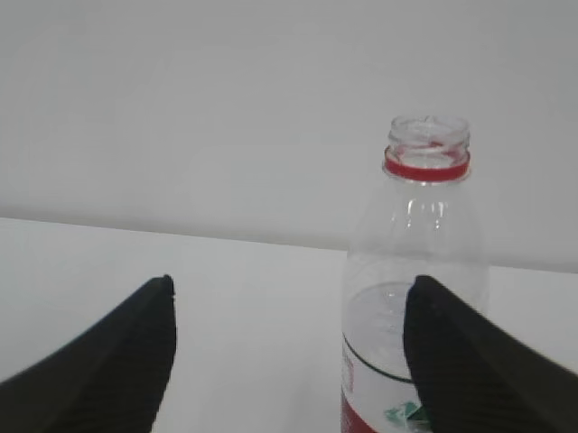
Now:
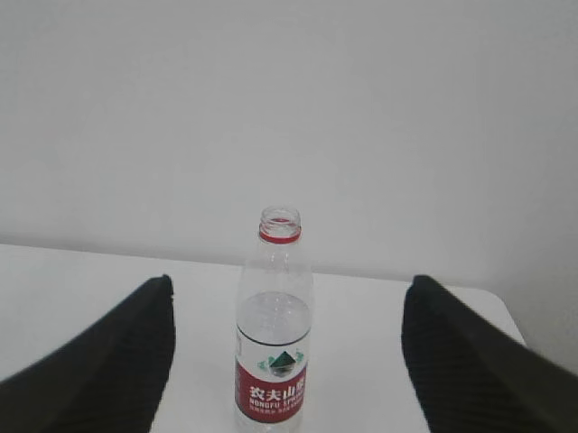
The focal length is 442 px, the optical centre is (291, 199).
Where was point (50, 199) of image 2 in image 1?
[107, 175]
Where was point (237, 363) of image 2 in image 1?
[346, 403]
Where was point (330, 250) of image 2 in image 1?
[461, 231]
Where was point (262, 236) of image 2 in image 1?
[391, 168]
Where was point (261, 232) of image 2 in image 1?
[389, 160]
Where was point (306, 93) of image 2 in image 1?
out of view
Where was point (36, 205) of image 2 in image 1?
[94, 182]
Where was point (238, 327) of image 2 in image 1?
[346, 341]
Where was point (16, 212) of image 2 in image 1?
[74, 192]
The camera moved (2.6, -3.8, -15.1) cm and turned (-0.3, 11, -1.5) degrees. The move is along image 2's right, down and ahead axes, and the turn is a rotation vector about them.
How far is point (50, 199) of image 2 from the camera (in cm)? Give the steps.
Same point in image 1: (107, 175)
Lens distortion: small
Without the rotation = (107, 175) rotated by (0.3, -11, 1.5) degrees = (-2, 163)
Shift in x = -2 - 50 = -52 px
Pixels from centre = -2 - 291 = -293 px
Depth = (focal length × move right - pixels from centre × move ahead) / shift = (442 × 2.6 - (-293) × (-15.1)) / (-52) = (1149.2 - 4424.3) / (-52) = -3275.1 / (-52) = 63.0 cm
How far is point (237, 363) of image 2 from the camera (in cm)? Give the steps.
Same point in image 1: (346, 403)
Lens distortion: small
Without the rotation = (346, 403) rotated by (0.3, -11, 1.5) degrees = (255, 400)
Shift in y = 400 - 363 = 37 px
Pixels from centre = 400 - 199 = 201 px
Depth = (focal length × move down - pixels from centre × move ahead) / shift = (442 × (-3.8) - 201 × (-15.1)) / 37 = (-1679.6 - (-3035.1)) / 37 = 1355.5 / 37 = 36.6 cm
